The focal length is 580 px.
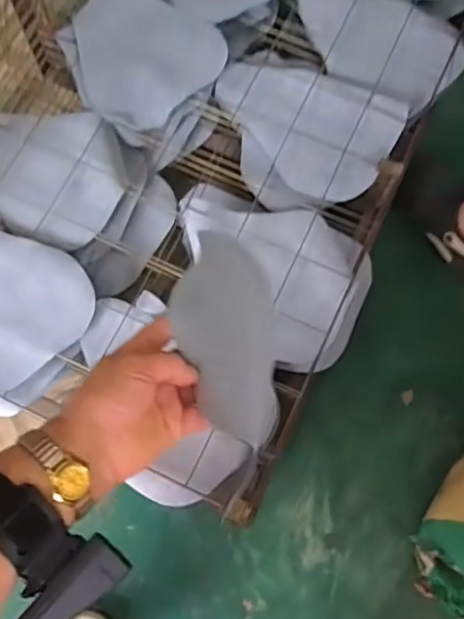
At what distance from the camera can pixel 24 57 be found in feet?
3.496

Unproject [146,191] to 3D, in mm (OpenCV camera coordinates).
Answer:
(-148, -204, 1004)

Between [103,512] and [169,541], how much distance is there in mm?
125

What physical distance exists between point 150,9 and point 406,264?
2.196 ft

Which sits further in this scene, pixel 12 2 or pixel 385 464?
pixel 385 464

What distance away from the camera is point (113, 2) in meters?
1.015

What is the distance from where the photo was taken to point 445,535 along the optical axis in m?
0.939

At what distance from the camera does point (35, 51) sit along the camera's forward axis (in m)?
1.080

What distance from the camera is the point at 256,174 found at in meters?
1.006

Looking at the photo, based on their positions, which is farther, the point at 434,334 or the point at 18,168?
the point at 434,334

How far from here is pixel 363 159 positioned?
98.9 centimetres

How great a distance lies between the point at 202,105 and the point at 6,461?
2.840 ft

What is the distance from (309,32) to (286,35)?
0.147 feet

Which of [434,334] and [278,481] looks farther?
[434,334]

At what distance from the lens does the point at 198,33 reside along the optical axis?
3.374 feet

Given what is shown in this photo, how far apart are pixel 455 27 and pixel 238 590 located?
42.27 inches

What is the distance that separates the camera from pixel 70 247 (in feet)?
3.096

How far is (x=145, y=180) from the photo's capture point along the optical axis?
1.000m

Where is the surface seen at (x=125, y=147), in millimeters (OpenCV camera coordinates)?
(-188, -285, 1025)

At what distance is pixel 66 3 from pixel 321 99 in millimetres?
512

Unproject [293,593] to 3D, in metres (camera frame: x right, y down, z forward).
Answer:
(0.104, 0.483, 0.983)
